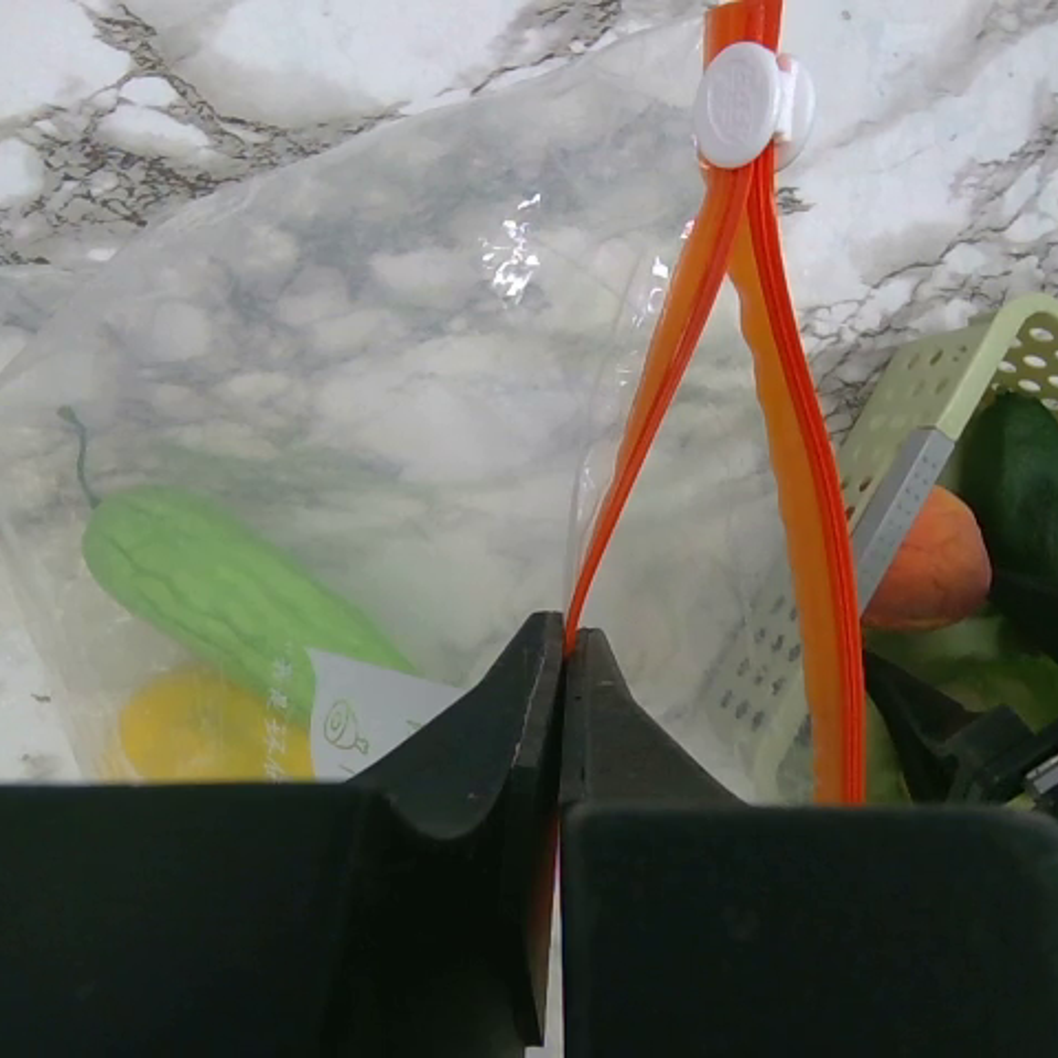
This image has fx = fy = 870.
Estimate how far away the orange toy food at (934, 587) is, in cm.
34.0
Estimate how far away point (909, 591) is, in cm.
33.4
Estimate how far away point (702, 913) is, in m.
0.030
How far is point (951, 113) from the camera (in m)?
0.383
